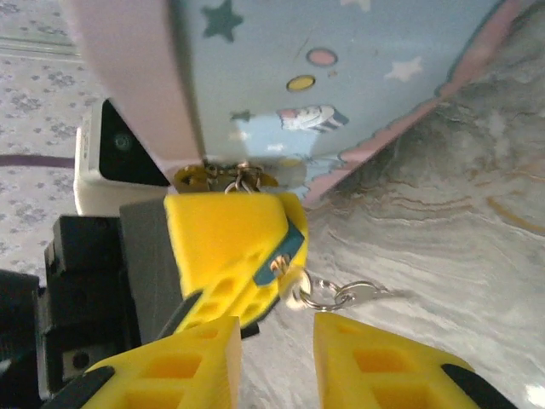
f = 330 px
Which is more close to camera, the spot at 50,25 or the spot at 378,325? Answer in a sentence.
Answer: It looks like the spot at 378,325 is nearer.
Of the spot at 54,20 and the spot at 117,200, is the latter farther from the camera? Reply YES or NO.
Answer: NO
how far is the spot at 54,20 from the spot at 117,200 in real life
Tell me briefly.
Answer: Somewhere around 27.8 in.
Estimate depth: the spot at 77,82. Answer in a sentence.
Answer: I'd say 27.9 in.
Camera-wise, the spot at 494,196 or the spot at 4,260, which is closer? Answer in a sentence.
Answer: The spot at 494,196 is nearer the lens.
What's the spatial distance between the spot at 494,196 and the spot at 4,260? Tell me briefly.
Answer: Roughly 29.9 in.
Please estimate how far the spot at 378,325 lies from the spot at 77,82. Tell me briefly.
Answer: Best guess: 30.9 in.
